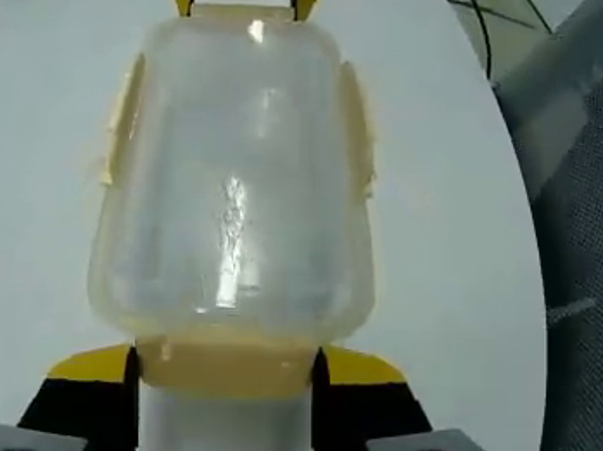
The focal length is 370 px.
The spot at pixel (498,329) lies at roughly 220 millimeters from the camera.
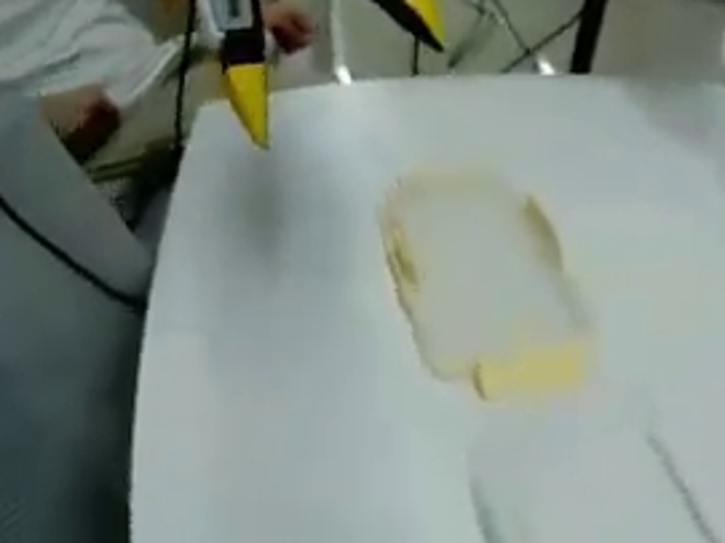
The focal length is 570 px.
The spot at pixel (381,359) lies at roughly 324 millimeters from the camera.
